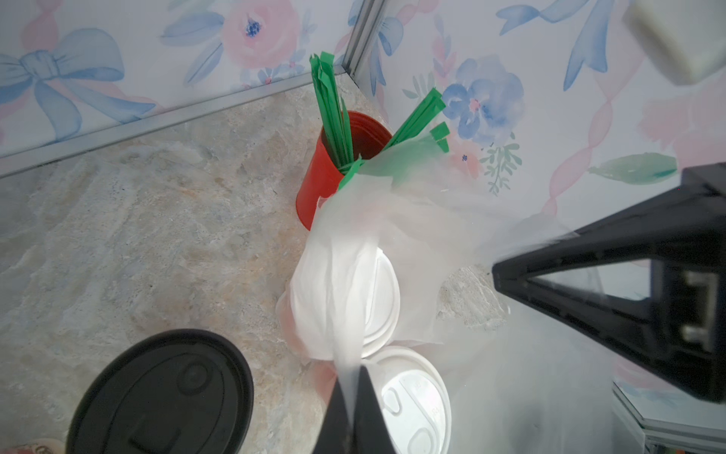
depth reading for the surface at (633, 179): 382 mm.
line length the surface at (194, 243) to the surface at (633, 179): 635 mm.
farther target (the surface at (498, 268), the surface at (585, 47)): The surface at (585, 47).
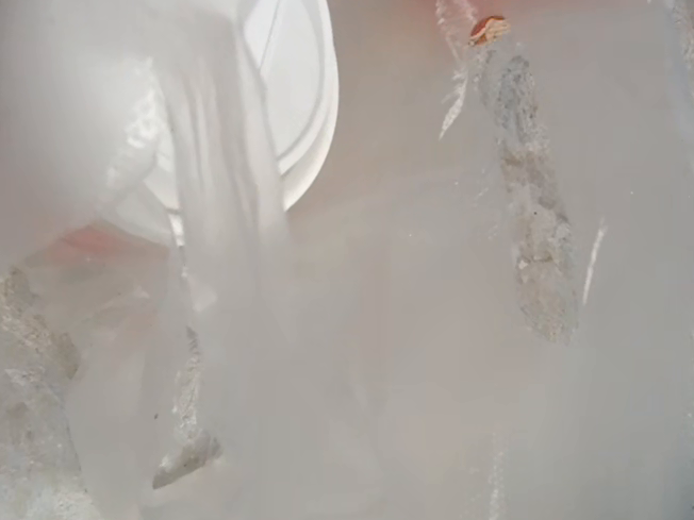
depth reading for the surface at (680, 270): 578 mm.
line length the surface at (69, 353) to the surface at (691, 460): 468 mm.
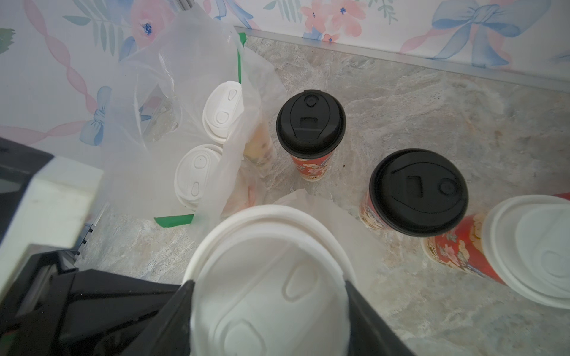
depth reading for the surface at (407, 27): 408 mm.
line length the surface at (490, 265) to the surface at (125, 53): 759 mm.
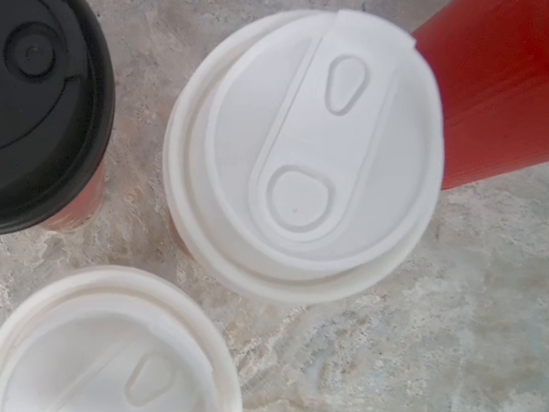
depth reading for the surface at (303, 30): 146 mm.
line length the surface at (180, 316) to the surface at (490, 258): 307 mm.
